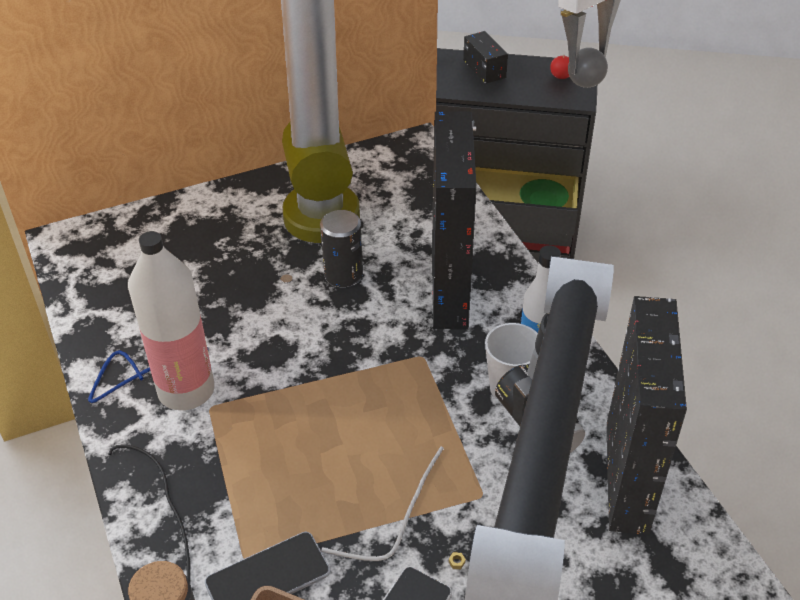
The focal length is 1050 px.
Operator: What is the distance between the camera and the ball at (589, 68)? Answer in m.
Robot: 1.75m.
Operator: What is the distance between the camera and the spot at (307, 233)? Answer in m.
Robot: 1.83m.
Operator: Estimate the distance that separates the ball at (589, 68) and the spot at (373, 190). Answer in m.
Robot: 0.45m.
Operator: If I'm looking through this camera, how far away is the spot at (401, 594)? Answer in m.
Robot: 1.36m.
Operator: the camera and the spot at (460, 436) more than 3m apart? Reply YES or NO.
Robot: NO.
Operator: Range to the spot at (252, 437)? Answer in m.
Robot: 1.55m.
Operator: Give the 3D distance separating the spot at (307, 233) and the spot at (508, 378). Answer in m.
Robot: 0.55m.
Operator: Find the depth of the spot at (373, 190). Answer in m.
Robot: 1.95m.
